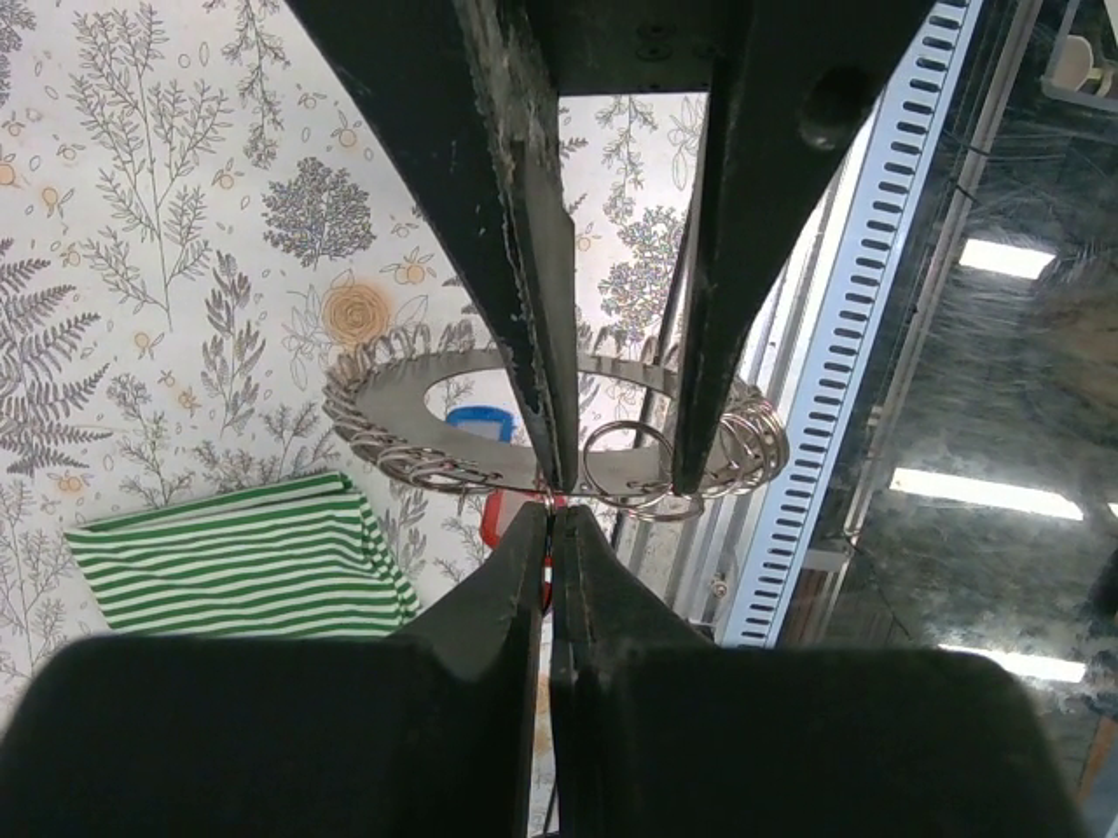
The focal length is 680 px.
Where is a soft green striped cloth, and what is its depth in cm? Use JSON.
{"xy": [289, 559], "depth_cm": 43.0}
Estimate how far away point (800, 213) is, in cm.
8.4
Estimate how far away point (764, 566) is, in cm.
46.6
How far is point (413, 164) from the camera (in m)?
0.08
